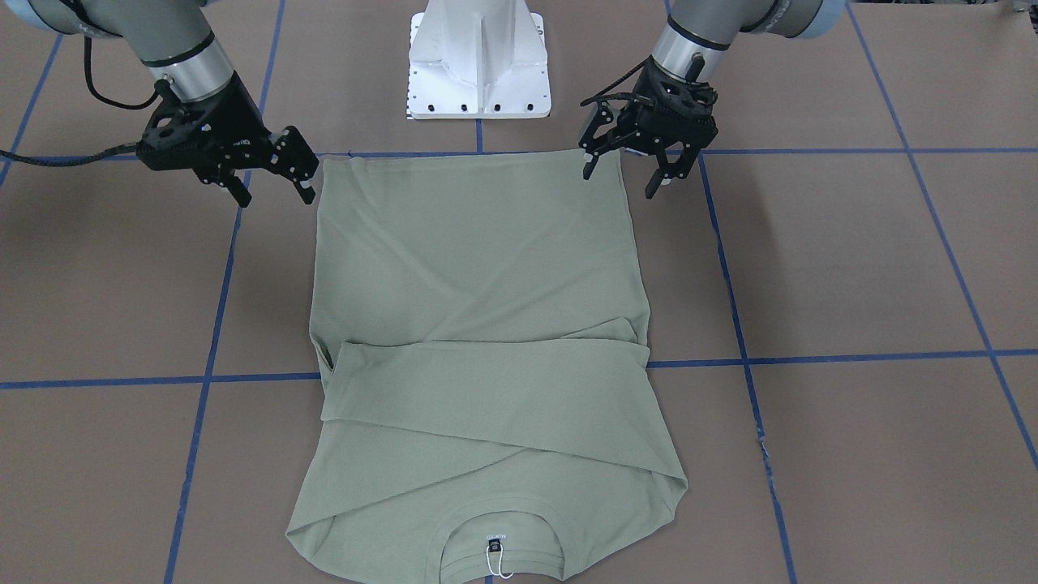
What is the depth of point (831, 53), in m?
1.146
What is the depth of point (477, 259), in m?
0.908
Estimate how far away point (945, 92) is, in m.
1.123
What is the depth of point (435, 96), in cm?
102.6
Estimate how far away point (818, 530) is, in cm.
75.7
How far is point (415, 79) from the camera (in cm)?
104.9
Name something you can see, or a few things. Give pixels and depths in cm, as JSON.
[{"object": "olive green long-sleeve shirt", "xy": [491, 410], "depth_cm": 80.0}]
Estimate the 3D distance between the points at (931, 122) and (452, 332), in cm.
100.0
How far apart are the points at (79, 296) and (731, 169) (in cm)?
108.9
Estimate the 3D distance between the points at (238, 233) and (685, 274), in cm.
73.5
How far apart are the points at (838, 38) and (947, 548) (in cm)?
98.0
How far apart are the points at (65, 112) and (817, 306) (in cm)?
133.6
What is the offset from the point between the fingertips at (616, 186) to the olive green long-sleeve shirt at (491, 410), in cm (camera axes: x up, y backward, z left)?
-31.4, -3.6, 17.3
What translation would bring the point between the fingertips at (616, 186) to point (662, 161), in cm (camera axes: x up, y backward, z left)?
2.1, 5.2, -4.9
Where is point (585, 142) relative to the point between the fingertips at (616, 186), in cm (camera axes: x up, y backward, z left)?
4.4, 5.8, 5.0
